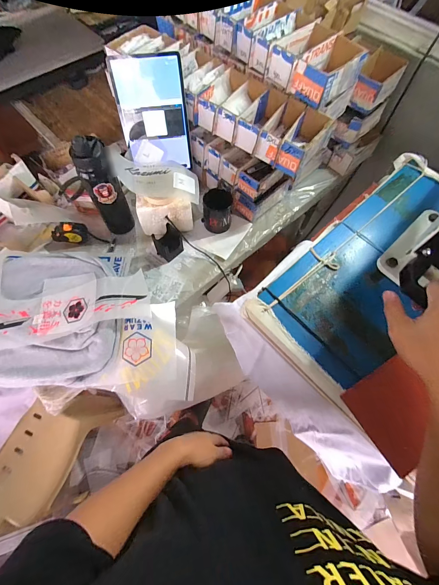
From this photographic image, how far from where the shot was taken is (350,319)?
50.5cm

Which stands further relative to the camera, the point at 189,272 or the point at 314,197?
the point at 314,197

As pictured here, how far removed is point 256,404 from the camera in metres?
1.281

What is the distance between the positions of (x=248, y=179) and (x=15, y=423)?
3.366ft

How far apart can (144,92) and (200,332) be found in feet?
2.143

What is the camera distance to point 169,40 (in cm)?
76.6

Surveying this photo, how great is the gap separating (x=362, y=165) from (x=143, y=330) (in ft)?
3.015

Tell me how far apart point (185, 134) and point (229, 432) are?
1170 millimetres

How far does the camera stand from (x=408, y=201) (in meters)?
0.625

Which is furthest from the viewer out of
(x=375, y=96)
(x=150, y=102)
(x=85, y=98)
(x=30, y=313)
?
(x=85, y=98)

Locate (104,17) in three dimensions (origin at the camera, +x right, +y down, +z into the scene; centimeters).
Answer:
(-52.8, -125.9, 124.6)

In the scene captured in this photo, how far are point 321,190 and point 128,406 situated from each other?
2.936 feet

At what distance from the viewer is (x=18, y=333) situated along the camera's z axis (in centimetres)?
54.0

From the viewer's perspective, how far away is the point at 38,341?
53.8cm

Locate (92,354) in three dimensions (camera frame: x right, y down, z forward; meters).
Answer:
(-0.254, 0.125, 0.544)

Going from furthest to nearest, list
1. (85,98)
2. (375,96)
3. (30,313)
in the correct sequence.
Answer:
(85,98) → (375,96) → (30,313)

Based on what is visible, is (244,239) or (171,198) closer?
(171,198)

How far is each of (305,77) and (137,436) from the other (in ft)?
4.601

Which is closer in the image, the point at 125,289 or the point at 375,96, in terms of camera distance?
the point at 125,289

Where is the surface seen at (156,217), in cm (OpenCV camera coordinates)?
(-16.5, -19.7, 71.3)

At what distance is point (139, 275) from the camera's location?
2.047 ft

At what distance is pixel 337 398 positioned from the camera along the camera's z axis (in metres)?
0.453

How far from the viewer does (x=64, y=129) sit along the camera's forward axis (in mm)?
982
